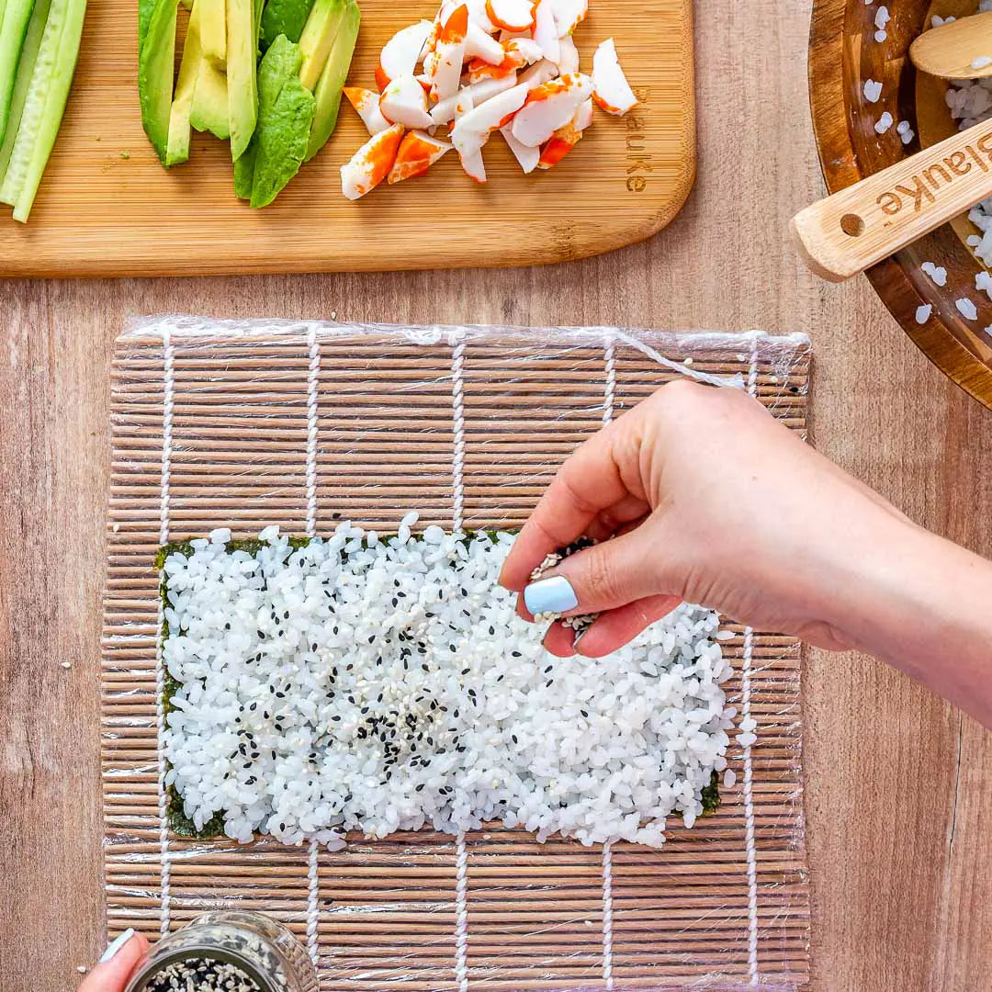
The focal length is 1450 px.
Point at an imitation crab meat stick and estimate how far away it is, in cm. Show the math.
Pixel: (549, 108)
Endpoints: (516, 138), (586, 75)
Size in the image = √((586 - 516)² + (138 - 75)²) = 94 px
True size ≈ 3.2 cm
Distance from the camera = focal length × true size / size in the image = 1450 × 3.2 / 94 = 49.4 cm
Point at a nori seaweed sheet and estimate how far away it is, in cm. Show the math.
Pixel: (171, 689)
Endpoints: (166, 669), (718, 800)
Size in the image = √((718 - 166)² + (800 - 669)²) = 567 px
True size ≈ 19.3 cm
Distance from the camera = focal length × true size / size in the image = 1450 × 19.3 / 567 = 49.4 cm
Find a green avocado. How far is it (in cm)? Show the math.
Pixel: (281, 122)
Endpoints: (271, 201), (287, 39)
Size in the image = √((287 - 271)² + (201 - 39)²) = 163 px
True size ≈ 5.5 cm
Distance from the camera = focal length × true size / size in the image = 1450 × 5.5 / 163 = 48.9 cm
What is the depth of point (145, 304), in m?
0.51
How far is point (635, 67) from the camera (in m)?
0.50
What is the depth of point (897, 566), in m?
0.36
